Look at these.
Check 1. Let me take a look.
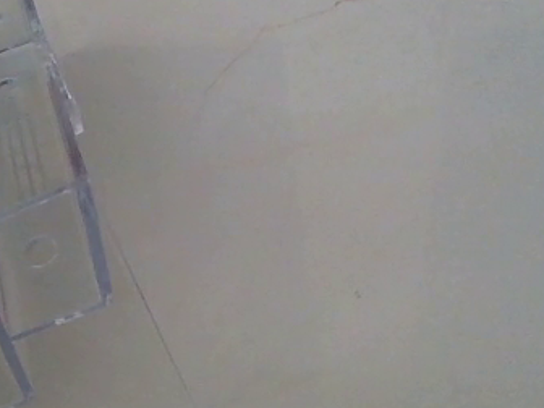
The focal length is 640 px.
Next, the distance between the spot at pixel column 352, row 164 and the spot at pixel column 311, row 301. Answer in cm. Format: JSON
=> {"value_cm": 5.9}
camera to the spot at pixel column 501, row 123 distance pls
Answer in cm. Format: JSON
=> {"value_cm": 23.4}
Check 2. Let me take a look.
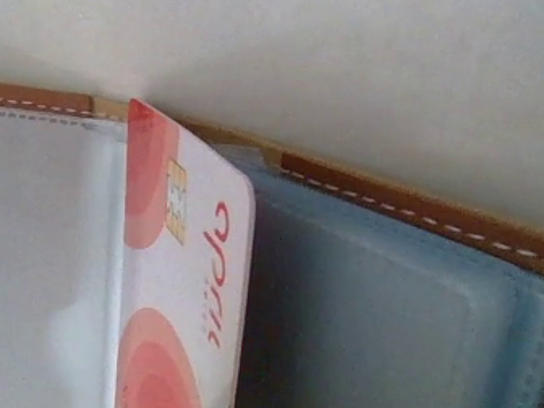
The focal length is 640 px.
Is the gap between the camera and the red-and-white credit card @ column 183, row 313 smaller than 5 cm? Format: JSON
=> {"value": false}
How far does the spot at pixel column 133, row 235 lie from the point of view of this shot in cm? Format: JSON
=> {"value_cm": 11.1}
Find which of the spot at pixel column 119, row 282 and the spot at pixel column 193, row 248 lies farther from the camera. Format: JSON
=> {"value": "spot at pixel column 119, row 282"}
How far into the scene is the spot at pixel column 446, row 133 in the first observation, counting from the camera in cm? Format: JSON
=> {"value_cm": 23.4}
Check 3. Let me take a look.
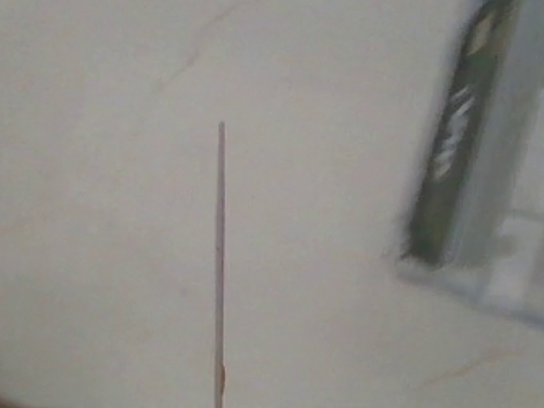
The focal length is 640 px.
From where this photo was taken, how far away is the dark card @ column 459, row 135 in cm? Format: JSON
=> {"value_cm": 22.1}
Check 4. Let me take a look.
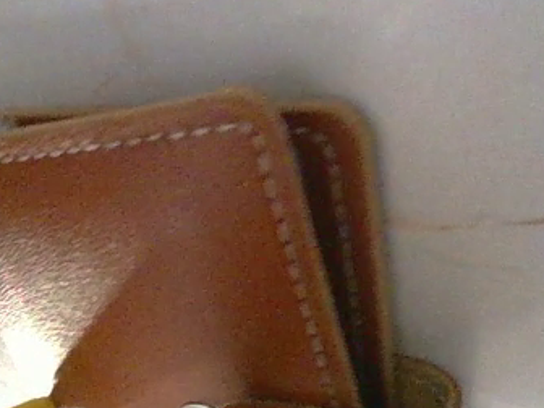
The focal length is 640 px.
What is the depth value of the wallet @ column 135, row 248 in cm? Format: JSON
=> {"value_cm": 8.7}
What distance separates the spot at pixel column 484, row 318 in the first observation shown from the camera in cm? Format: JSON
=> {"value_cm": 18.2}
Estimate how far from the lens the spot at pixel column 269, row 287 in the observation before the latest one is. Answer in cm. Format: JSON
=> {"value_cm": 25.4}
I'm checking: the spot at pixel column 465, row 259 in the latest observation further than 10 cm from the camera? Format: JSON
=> {"value": false}
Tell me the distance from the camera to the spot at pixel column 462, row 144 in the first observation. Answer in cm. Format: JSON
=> {"value_cm": 22.8}
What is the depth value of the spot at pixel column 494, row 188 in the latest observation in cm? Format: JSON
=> {"value_cm": 7.8}
